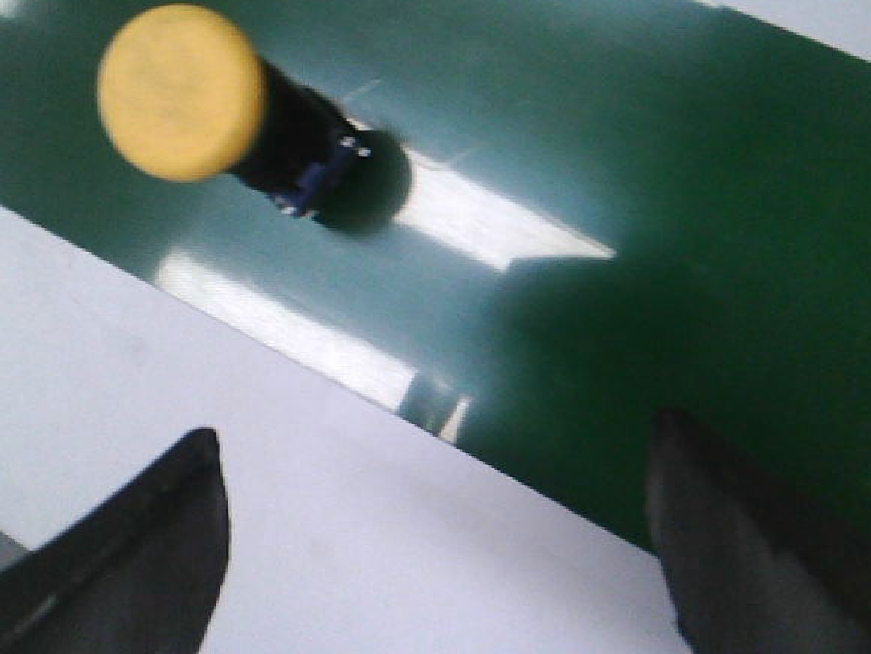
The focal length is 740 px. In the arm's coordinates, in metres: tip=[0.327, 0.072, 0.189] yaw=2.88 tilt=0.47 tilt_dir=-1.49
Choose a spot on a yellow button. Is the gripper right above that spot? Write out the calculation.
Yellow button: at (183, 101)
Where the gripper would land: (497, 410)
Offset right in the picture ≈ -0.052 m
Offset up in the picture ≈ 0.070 m
Picture right, in the arm's axes = (cos(yaw), sin(yaw)) = (cos(2.88), sin(2.88)) = (-0.966, 0.259)
Picture up, in the arm's axes = (-sin(yaw), cos(yaw)) = (-0.259, -0.966)
Move = offset right * picture right + offset up * picture up = -0.052 * (-0.966, 0.259) + 0.070 * (-0.259, -0.966) = (0.032, -0.081) m
New position = tip + move = (0.327, 0.072) + (0.032, -0.081) = (0.359, -0.009) m
Length of the move = sqrt(0.032^2 + (-0.081)^2) = 0.087 m
Lined up (within 0.02 m)? 0.087 >= 0.02, so no
